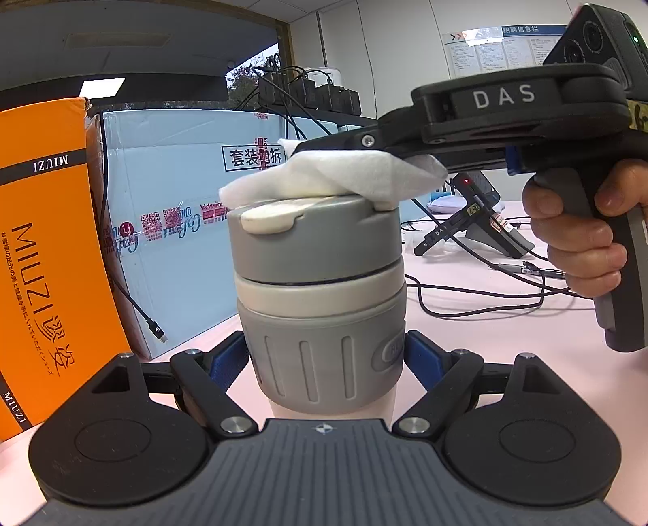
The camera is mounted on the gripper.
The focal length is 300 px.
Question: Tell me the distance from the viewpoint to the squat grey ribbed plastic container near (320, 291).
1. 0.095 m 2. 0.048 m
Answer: 1

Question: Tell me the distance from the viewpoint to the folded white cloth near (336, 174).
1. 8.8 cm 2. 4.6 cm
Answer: 1

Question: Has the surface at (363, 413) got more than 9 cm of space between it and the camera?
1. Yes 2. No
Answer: 1

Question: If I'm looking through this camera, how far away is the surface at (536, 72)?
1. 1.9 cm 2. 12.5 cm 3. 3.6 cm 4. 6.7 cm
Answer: 4

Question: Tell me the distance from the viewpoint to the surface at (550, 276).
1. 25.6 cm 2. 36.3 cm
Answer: 2

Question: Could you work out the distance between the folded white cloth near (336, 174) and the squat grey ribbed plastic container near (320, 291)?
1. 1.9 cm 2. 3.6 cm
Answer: 2

